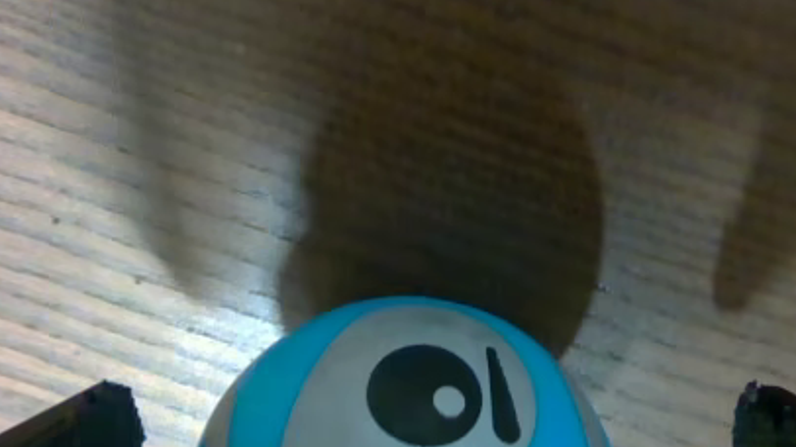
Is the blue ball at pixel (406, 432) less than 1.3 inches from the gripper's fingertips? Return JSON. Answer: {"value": true}
